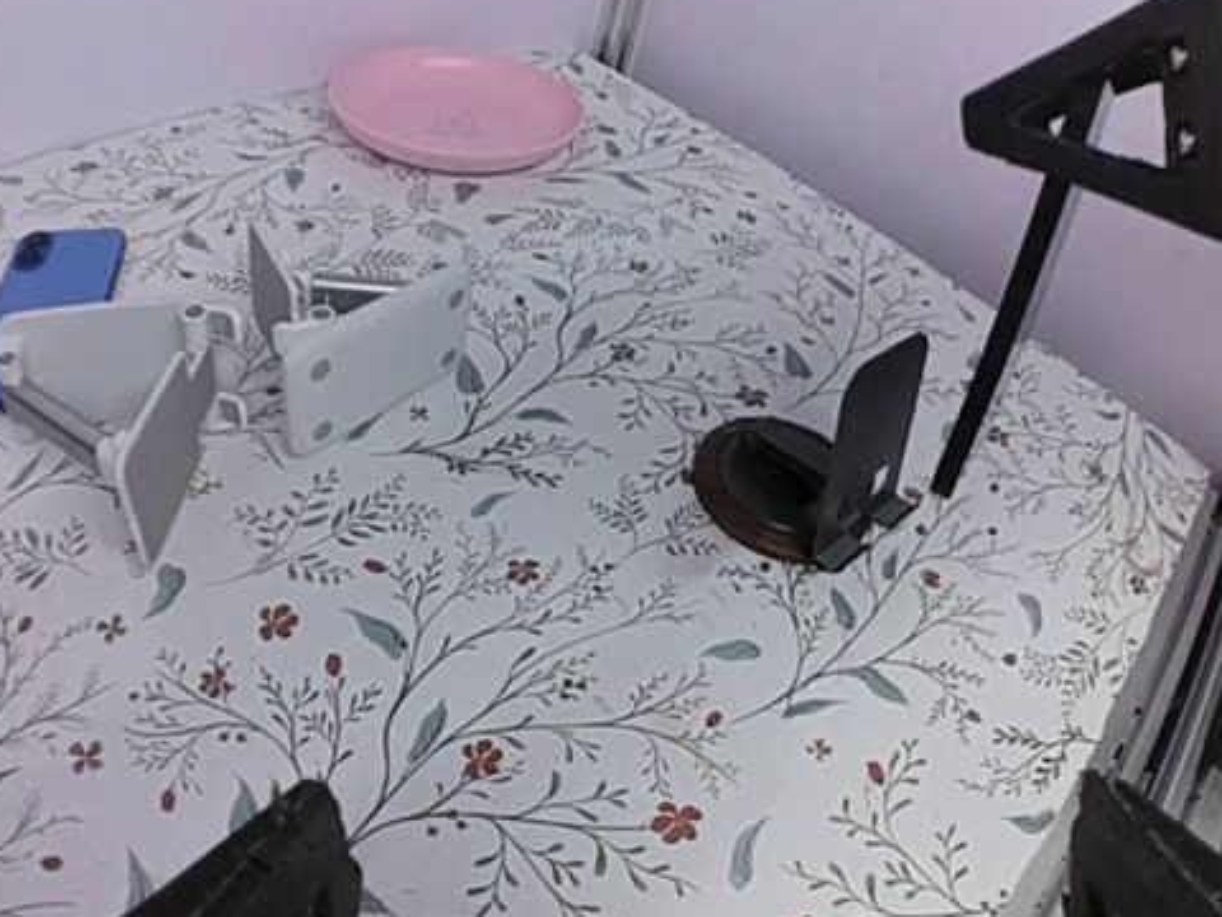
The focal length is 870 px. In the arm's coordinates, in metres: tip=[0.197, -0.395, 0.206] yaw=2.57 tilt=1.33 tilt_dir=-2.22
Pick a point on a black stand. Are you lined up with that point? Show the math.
Black stand: pixel (785, 513)
Going straight down, the gripper lands: below the image
Offset right in the image ~ 0.094 m
Offset up in the image ~ 0.241 m
Image right, in the arm's axes = (cos(yaw), sin(yaw)) = (cos(2.57), sin(2.57)) = (-0.841, 0.541)
Image up, in the arm's axes = (-sin(yaw), cos(yaw)) = (-0.541, -0.841)
Move = offset right * image right + offset up * image up = 0.094 * (-0.841, 0.541) + 0.241 * (-0.541, -0.841) = (-0.209, -0.152) m
Goal = tip + move = (0.197, -0.395) + (-0.209, -0.152) = (-0.012, -0.547) m
Distance to move = sqrt((-0.209)**2 + (-0.152)**2) = 0.258 m
Lined up (within 0.02 m)? 0.258 >= 0.02, so no
